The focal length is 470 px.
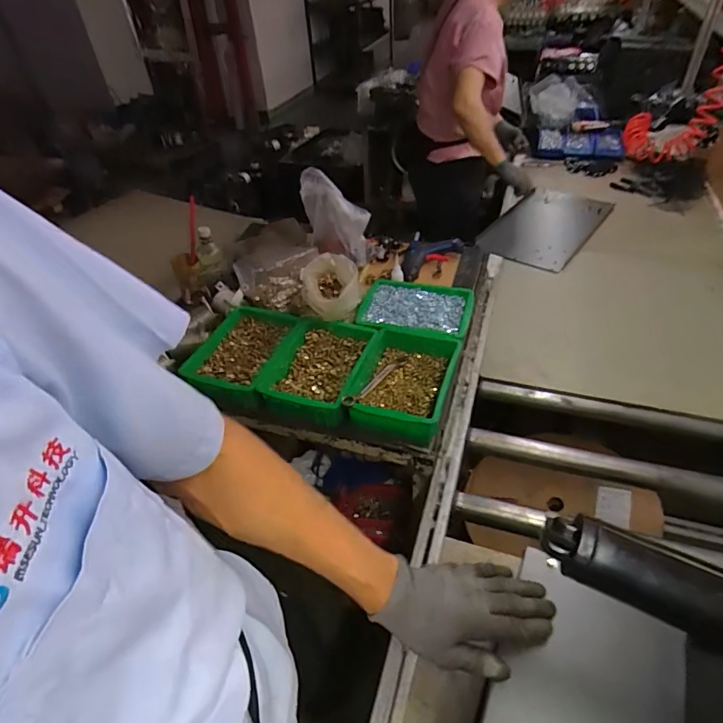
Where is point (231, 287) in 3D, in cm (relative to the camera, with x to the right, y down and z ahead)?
(-33.8, -19.2, 120.9)

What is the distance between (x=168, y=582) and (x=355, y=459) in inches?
40.15

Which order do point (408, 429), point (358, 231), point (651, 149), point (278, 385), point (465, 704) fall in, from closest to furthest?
point (465, 704)
point (408, 429)
point (278, 385)
point (358, 231)
point (651, 149)

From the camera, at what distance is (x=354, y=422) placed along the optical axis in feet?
2.94

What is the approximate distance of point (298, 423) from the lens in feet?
3.06

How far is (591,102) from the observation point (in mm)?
2073

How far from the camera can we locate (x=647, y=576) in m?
0.33

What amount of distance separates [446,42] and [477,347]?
108.6 centimetres

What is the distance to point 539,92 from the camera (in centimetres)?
210.3

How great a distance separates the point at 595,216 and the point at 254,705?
5.365ft

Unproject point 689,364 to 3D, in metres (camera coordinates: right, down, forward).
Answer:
(0.650, 0.007, 0.923)

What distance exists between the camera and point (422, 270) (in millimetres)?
1298

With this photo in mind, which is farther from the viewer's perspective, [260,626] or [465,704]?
[465,704]

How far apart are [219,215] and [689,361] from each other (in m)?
1.48

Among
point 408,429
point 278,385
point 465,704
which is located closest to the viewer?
point 465,704

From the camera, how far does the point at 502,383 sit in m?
1.01

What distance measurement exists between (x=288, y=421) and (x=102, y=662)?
723 mm

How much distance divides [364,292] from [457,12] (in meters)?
1.00

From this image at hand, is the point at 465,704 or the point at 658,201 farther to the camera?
the point at 658,201

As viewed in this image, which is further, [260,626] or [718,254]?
[718,254]

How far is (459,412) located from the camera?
0.94 m

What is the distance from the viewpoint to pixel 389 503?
115.3 centimetres

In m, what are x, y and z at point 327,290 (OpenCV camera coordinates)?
(-0.080, -0.168, 1.107)
